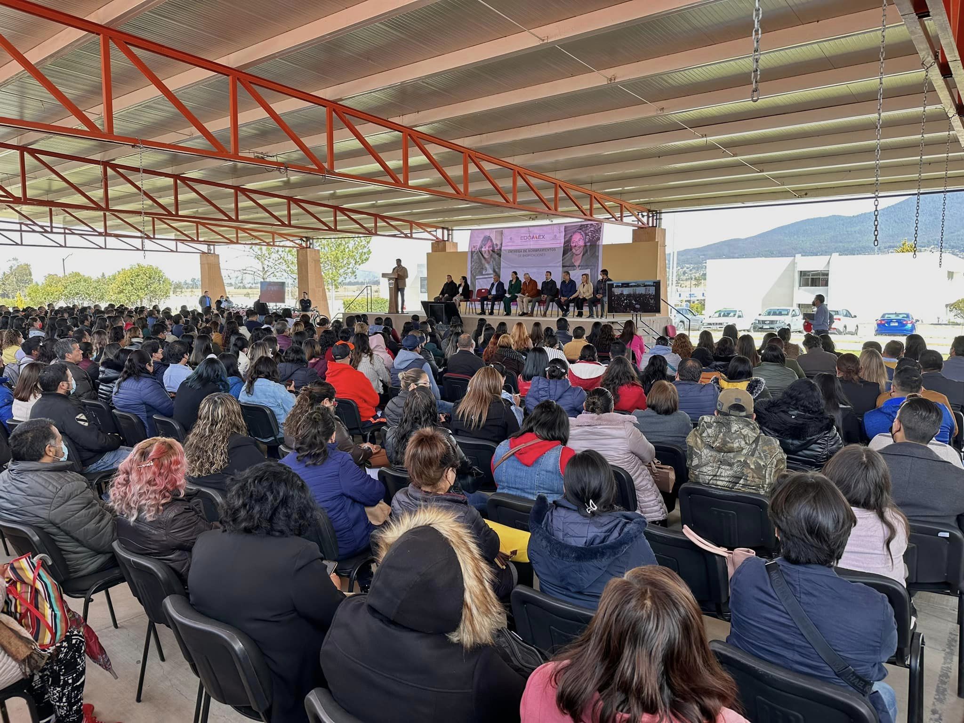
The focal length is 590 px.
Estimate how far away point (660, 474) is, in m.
3.803
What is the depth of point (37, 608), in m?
1.918
